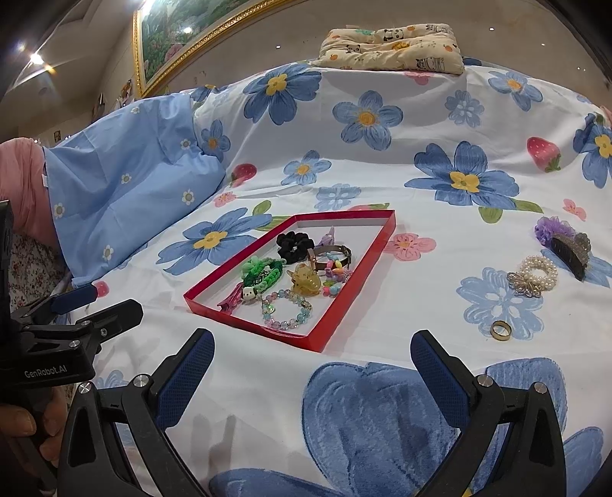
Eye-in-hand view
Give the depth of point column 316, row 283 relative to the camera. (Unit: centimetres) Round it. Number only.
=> 27
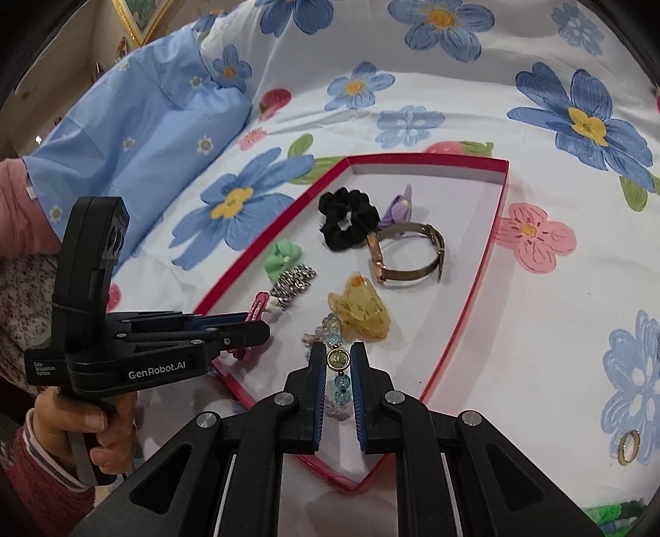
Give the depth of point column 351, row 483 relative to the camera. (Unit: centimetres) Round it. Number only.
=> 9
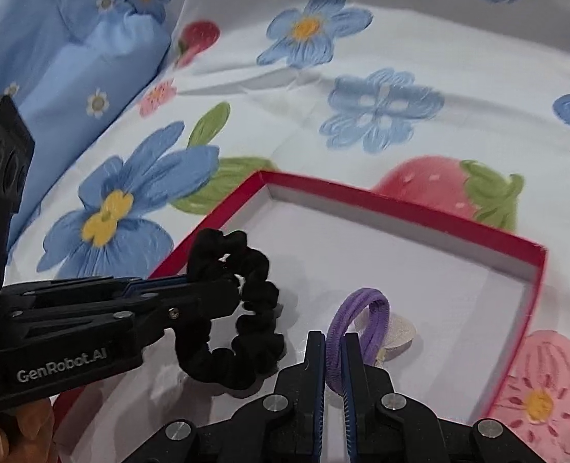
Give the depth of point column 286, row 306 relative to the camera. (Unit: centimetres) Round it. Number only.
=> 18
